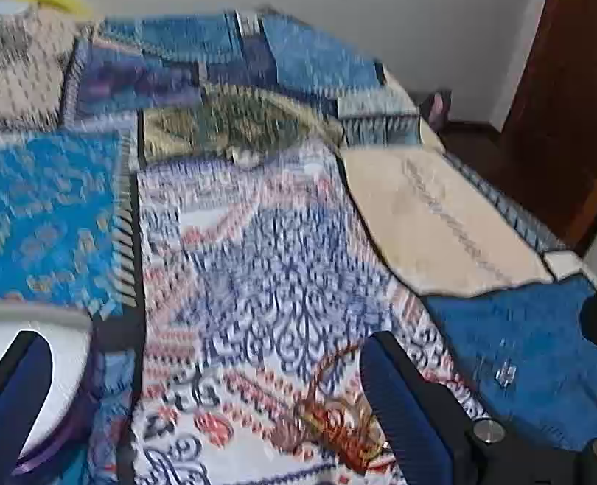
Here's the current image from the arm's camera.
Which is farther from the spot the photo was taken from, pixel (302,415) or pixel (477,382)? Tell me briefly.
Looks like pixel (477,382).

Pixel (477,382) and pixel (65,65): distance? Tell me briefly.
~617mm

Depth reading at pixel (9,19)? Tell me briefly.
510mm or so.

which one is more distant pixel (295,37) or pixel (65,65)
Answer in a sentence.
I think pixel (295,37).

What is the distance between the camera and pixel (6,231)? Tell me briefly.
Roughly 268mm from the viewpoint.

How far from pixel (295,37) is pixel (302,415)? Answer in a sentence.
I get 735mm.

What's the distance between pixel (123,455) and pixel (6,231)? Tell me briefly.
About 195mm apart.

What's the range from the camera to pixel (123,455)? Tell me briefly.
Roughly 161mm from the viewpoint.

